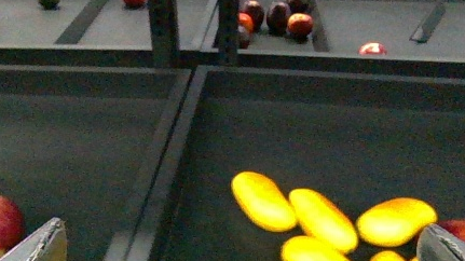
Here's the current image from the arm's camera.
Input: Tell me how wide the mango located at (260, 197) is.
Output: About 6.4 cm.
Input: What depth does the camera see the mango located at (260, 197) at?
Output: It's roughly 63.5 cm from the lens.
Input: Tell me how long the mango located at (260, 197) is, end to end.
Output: Roughly 11.3 cm.
